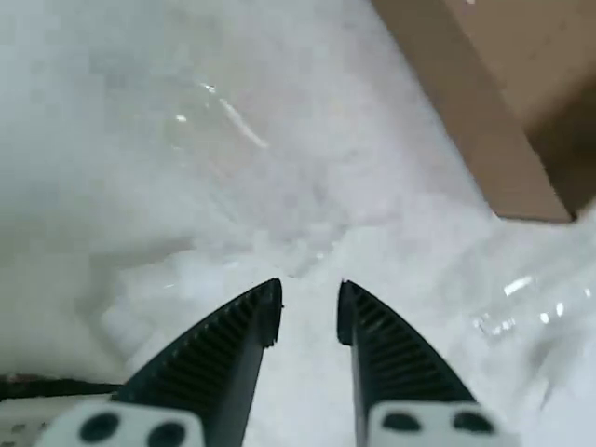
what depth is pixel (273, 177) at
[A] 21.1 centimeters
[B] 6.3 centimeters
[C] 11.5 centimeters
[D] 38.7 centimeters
A
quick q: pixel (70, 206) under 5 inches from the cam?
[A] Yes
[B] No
B
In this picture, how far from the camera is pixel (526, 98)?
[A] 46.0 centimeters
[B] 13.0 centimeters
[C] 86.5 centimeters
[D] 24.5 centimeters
D
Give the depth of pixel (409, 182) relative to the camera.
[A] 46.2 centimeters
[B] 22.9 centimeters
B
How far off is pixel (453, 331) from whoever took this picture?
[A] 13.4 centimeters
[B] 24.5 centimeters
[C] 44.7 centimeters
B
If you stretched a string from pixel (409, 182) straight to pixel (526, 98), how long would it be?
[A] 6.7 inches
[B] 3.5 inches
B
